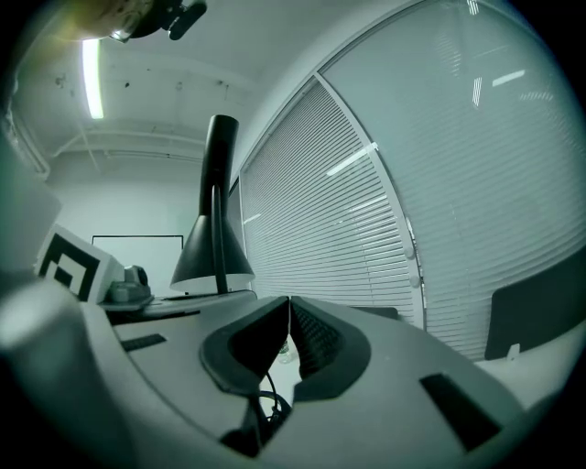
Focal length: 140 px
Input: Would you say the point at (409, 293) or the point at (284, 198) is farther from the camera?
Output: the point at (284, 198)
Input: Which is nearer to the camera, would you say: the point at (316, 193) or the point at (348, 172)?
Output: the point at (348, 172)
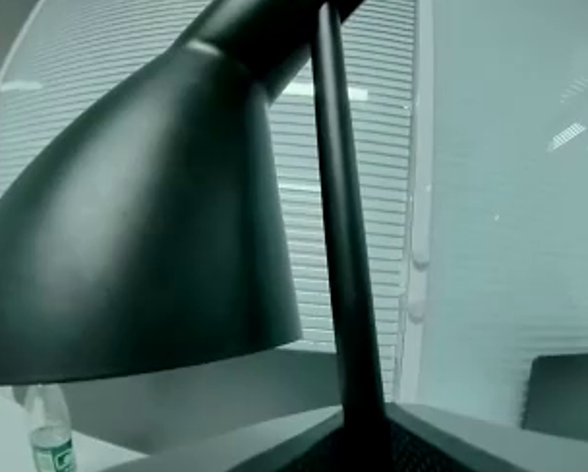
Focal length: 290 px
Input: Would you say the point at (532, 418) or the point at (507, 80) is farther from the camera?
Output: the point at (507, 80)
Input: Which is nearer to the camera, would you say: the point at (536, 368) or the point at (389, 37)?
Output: the point at (536, 368)
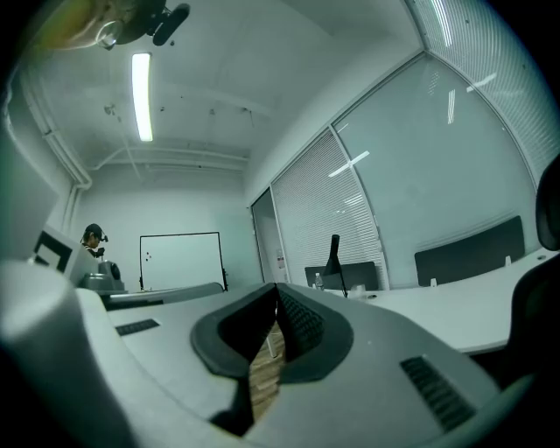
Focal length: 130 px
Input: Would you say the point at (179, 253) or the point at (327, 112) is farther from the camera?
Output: the point at (179, 253)
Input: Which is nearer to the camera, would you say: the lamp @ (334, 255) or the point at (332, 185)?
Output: the lamp @ (334, 255)
